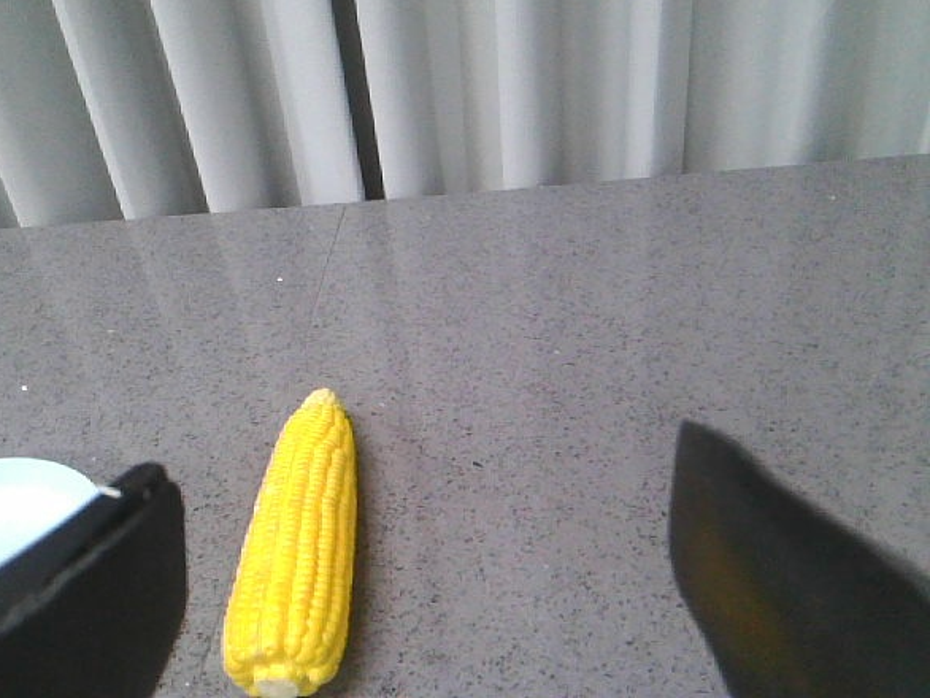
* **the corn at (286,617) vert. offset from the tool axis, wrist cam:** Down 16.0 centimetres.
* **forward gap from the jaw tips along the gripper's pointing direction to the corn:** 15.3 centimetres.
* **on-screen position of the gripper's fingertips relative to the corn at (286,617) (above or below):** Above.
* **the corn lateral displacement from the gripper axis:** Left 5.7 centimetres.
